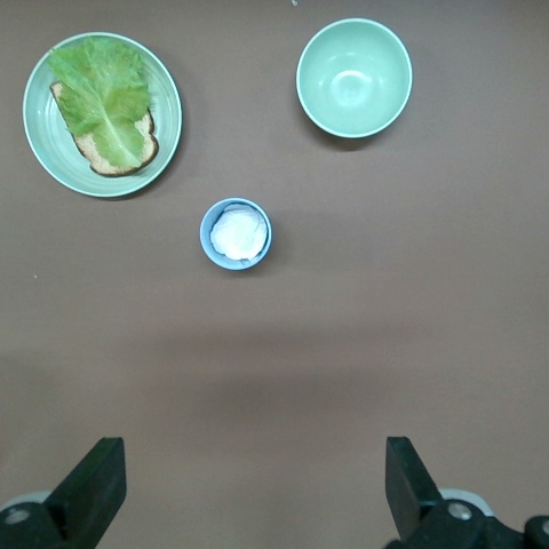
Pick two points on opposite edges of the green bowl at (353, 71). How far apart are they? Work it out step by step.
Real span ≈ 13.6 cm
Opposite edges: (296, 78), (412, 78)
Span in the image = 412 - 296 = 116 px
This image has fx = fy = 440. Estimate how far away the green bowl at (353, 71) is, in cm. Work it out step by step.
Depth = focal length * real span / span in the image = 440 * 13.6 / 116 = 51.6 cm
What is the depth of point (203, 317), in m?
0.605
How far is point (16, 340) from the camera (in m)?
0.612
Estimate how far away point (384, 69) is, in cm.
53.9
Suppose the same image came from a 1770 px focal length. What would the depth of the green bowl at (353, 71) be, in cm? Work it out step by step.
Depth = focal length * real span / span in the image = 1770 * 13.6 / 116 = 207.5 cm
